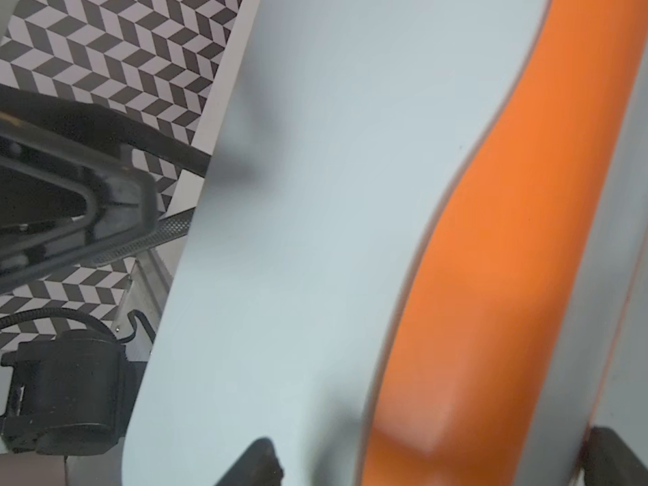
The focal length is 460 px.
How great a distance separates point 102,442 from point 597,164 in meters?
0.433

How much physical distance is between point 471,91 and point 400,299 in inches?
1.64

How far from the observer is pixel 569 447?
7.9 centimetres

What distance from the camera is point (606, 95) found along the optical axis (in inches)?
2.76

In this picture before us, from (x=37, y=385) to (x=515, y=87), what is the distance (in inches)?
16.89

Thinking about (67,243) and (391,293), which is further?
(67,243)

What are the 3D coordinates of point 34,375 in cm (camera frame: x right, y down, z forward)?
(-21.7, 9.2, 40.7)

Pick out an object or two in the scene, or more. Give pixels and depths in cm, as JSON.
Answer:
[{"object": "orange handle", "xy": [550, 125], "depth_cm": 7.4}]

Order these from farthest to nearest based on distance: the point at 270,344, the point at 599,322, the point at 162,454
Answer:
the point at 162,454, the point at 270,344, the point at 599,322

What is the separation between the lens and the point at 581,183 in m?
0.071

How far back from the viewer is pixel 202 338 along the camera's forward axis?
0.512 feet

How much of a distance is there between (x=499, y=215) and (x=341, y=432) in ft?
0.172

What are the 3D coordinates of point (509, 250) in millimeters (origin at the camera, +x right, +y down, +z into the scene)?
(33, 1, 76)

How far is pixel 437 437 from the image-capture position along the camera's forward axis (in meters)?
0.080

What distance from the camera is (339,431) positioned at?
9.8 cm

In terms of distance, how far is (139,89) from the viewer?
0.634 metres

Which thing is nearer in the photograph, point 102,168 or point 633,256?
point 633,256

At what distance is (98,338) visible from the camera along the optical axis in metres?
0.441
